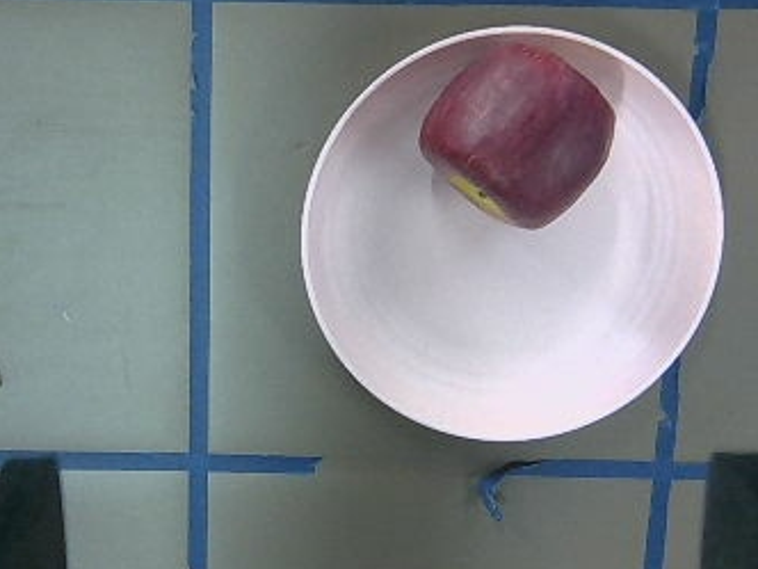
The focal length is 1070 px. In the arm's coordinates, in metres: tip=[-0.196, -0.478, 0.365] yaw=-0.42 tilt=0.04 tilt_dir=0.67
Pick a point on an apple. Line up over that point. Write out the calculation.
Apple: pixel (521, 126)
Where the gripper would land: (331, 185)
Gap right in the image ≈ 0.078 m
Gap up in the image ≈ 0.029 m
Image right, in the arm's axes = (cos(yaw), sin(yaw)) = (cos(-0.42), sin(-0.42)) = (0.913, -0.408)
Image up, in the arm's axes = (-sin(yaw), cos(yaw)) = (0.408, 0.913)
Move = gap right · image right + gap up · image up = 0.078 · (0.913, -0.408) + 0.029 · (0.408, 0.913) = (0.083, -0.005) m
Goal = tip + move = (-0.196, -0.478) + (0.083, -0.005) = (-0.113, -0.483) m
Length of the move = √(0.083² + (-0.005)²) = 0.083 m
Lined up already (within 0.02 m)? 0.083 ≥ 0.02, so no
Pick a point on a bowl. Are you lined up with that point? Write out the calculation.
Bowl: pixel (492, 330)
Where the gripper would land: (331, 185)
Gap right in the image ≈ 0.079 m
Gap up in the image ≈ -0.076 m
Image right, in the arm's axes = (cos(yaw), sin(yaw)) = (cos(-0.42), sin(-0.42)) = (0.913, -0.408)
Image up, in the arm's axes = (-sin(yaw), cos(yaw)) = (0.408, 0.913)
Move = gap right · image right + gap up · image up = 0.079 · (0.913, -0.408) + (-0.076) · (0.408, 0.913) = (0.041, -0.102) m
Goal = tip + move = (-0.196, -0.478) + (0.041, -0.102) = (-0.155, -0.580) m
Length of the move = √(0.041² + (-0.102)²) = 0.110 m
Lined up (within 0.02 m)? 0.110 ≥ 0.02, so no
